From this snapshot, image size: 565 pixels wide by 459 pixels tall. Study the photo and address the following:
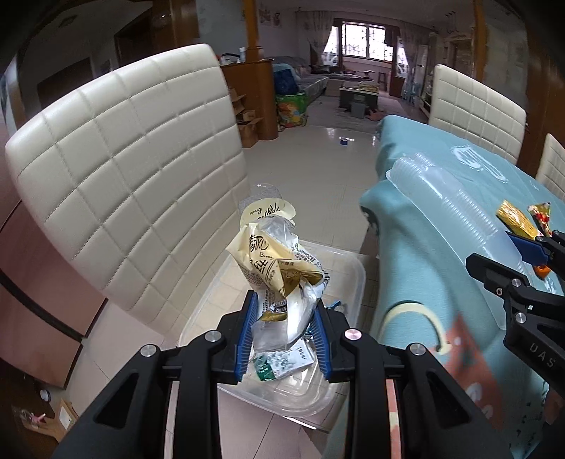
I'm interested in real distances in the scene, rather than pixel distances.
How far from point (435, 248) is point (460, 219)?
76 mm

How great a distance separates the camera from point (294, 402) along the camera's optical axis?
315 mm

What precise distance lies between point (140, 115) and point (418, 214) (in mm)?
377

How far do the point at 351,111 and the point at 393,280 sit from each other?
10.360ft

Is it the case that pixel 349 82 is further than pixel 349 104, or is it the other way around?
pixel 349 82

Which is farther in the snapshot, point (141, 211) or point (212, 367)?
point (141, 211)

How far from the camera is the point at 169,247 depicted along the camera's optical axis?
1.099 feet

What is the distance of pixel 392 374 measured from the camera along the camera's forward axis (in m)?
0.061

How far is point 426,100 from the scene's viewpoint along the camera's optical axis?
2.865 metres

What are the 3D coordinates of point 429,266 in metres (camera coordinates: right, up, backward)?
(0.126, -0.023, -0.155)

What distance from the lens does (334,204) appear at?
53.42 inches

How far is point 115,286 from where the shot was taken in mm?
234

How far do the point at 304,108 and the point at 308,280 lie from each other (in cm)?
268.0

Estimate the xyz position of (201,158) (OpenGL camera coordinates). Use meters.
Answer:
(-0.144, 0.144, -0.346)

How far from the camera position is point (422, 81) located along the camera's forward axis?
312.1 centimetres

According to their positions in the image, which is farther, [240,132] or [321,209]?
[240,132]

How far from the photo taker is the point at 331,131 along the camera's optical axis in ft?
7.167

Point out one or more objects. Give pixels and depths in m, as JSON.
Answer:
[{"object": "bin", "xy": [356, 278], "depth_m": 0.319}, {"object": "crumpled wrapper", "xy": [278, 272], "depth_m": 0.106}]
